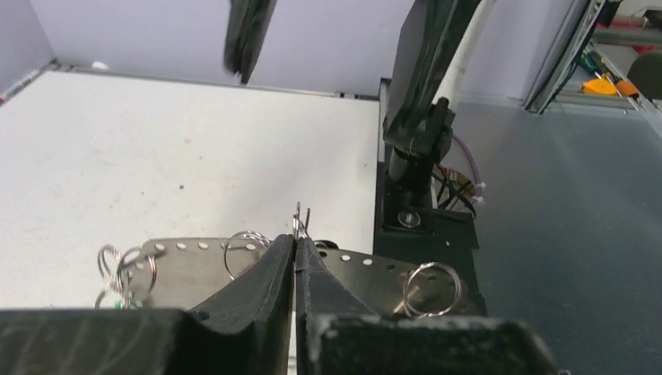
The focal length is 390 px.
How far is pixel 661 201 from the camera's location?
613 mm

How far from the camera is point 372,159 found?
2.133 ft

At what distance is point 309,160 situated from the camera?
63.7cm

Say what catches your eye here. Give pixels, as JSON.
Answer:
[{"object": "keyring", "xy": [299, 225]}]

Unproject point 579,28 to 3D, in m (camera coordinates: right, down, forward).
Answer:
(0.412, -0.264, 0.670)

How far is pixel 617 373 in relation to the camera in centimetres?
41.3

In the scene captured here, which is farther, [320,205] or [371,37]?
[371,37]

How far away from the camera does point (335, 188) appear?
591 millimetres

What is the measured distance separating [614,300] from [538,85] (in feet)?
1.39

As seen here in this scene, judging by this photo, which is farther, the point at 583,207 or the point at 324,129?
the point at 324,129

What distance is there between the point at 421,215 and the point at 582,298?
0.21 meters

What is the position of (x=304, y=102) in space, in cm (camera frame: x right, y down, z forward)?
(-5.3, -16.5, 76.1)

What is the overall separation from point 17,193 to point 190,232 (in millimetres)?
281

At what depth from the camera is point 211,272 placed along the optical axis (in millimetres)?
182

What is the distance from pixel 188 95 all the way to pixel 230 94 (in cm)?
8.1

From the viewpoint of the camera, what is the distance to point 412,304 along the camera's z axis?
176mm

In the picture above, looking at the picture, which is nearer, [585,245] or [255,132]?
[585,245]

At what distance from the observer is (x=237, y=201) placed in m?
0.56
